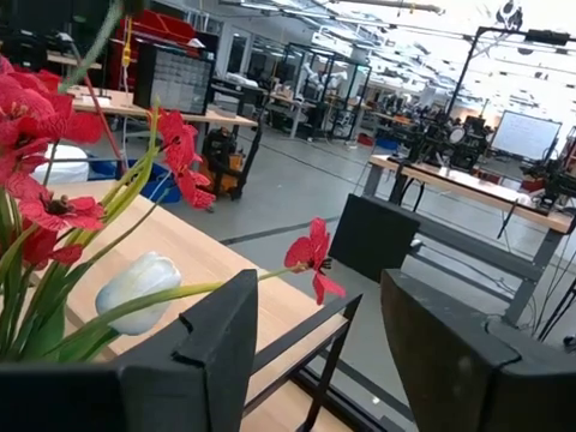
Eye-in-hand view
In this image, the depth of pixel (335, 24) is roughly 5.08 m.
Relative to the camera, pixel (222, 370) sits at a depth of 0.07 m.
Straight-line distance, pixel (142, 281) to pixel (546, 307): 3.20 m.
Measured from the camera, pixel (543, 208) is 2.27 m away.
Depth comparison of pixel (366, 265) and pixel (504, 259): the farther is pixel (366, 265).
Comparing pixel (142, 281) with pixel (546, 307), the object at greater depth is pixel (546, 307).
